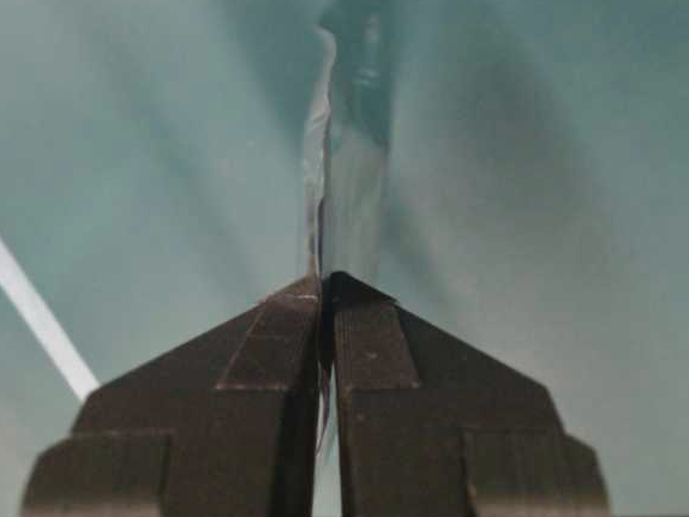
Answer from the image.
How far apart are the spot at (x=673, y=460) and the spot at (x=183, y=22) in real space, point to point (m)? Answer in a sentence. Between the spot at (x=673, y=460) and the spot at (x=183, y=22), the distance is 0.292 meters.
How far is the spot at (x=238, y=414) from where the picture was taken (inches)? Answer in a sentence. From the viewpoint of this photo, the spot at (x=238, y=414) is 3.4 inches away.
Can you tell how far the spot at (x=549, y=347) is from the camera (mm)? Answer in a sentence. Looking through the camera, the spot at (x=549, y=347) is about 349 millimeters away.
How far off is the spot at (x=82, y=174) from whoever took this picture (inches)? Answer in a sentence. The spot at (x=82, y=174) sits 13.7 inches from the camera.
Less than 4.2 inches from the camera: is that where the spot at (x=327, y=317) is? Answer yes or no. no
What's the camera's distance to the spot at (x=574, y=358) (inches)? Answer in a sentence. Seen from the camera, the spot at (x=574, y=358) lies at a depth of 13.7 inches.
